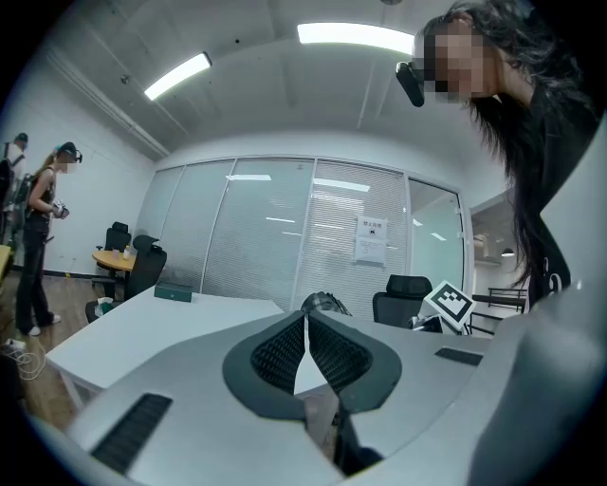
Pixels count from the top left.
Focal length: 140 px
less depth (the umbrella located at column 325, row 303 vs the surface at column 346, row 215) = The umbrella located at column 325, row 303.
the surface at column 355, row 272 observed depth = 1.3m.
range to the surface at column 329, row 283 = 1.3m.
